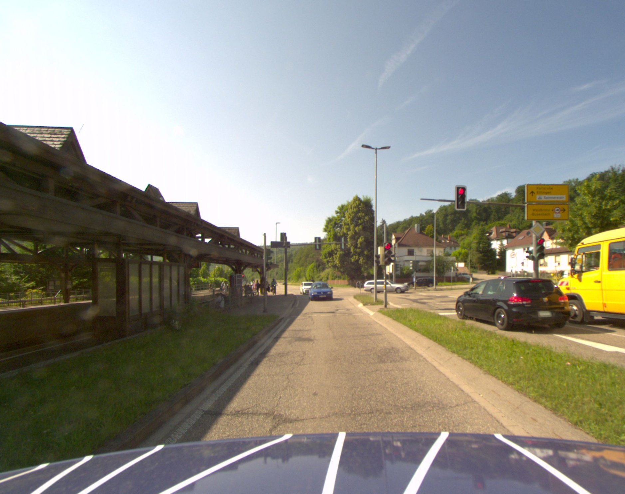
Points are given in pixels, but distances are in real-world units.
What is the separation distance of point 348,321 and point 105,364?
8.02 meters

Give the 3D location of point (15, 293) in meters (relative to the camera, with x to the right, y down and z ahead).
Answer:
(-24.73, 4.08, 28.10)

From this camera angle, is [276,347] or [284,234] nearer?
[276,347]

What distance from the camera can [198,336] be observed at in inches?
336

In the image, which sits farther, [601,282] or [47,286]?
[47,286]

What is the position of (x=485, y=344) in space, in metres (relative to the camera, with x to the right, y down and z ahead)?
(3.87, 2.14, 6.17)

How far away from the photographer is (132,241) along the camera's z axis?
8.51m

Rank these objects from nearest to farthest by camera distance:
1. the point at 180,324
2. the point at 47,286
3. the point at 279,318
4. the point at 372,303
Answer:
the point at 180,324, the point at 279,318, the point at 372,303, the point at 47,286

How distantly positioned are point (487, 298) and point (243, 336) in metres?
7.20

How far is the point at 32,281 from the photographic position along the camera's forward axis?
30.7 metres

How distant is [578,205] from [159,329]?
31.0 meters

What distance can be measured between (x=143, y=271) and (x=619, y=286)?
1321 centimetres

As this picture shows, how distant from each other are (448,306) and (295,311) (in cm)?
850

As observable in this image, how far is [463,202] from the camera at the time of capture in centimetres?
1586

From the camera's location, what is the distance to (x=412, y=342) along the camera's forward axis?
7.01 metres

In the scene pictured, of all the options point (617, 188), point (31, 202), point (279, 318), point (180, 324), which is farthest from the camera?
point (617, 188)

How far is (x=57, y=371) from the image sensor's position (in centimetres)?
591

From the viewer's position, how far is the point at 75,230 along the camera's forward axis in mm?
6639

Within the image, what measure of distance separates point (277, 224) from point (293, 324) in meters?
30.2

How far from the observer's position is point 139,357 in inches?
267

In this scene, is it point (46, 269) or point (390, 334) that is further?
point (46, 269)

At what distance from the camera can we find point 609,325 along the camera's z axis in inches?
330

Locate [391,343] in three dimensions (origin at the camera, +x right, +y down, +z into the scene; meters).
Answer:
(2.04, 2.46, 7.32)
